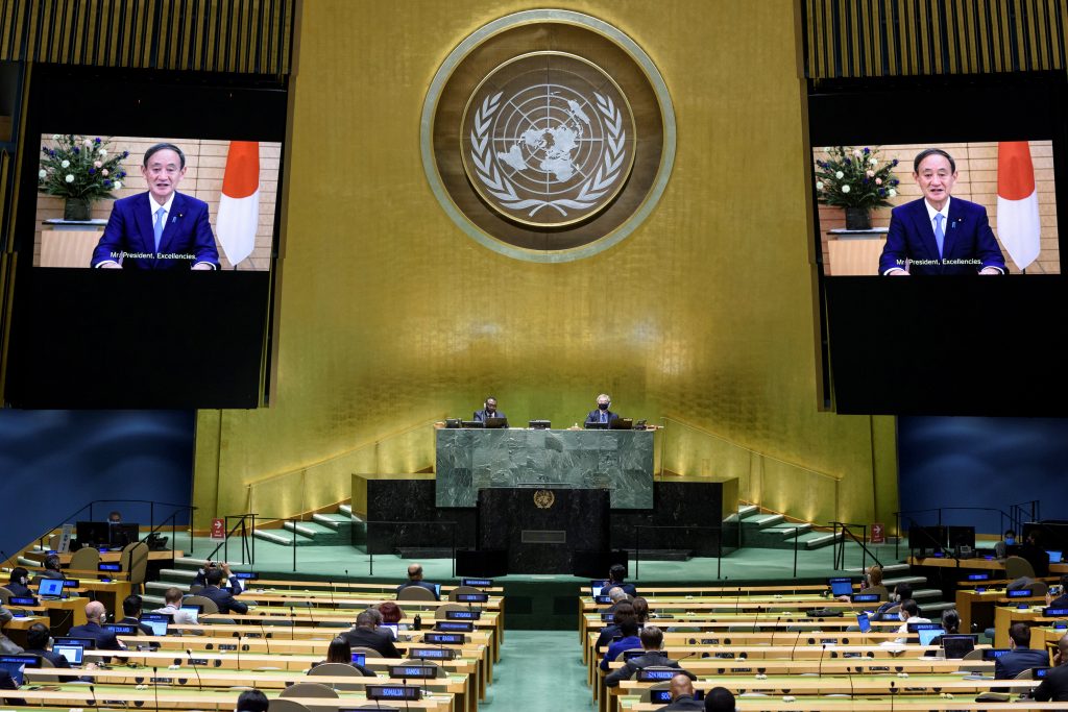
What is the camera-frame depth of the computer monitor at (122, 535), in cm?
1390.6
